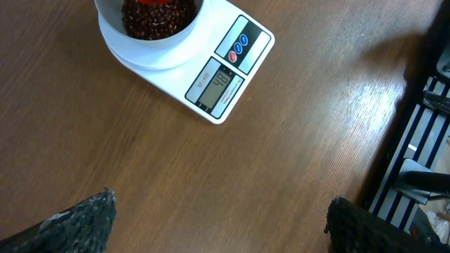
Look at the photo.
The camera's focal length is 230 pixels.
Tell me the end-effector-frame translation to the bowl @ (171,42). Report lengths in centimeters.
left: 6.2 cm, then up: 4.4 cm, then forward: 20.6 cm
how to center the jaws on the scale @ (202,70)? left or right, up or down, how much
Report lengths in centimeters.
left: 3.1 cm, then up: 0.5 cm
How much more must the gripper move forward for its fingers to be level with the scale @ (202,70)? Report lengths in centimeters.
23.6 cm
